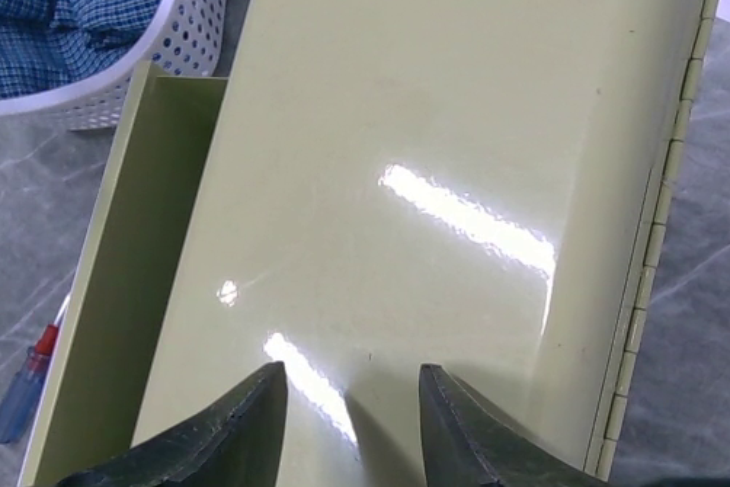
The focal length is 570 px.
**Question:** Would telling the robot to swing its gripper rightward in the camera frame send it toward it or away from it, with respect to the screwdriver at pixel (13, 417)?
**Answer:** Away from it

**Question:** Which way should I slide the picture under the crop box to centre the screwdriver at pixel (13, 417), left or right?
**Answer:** Right

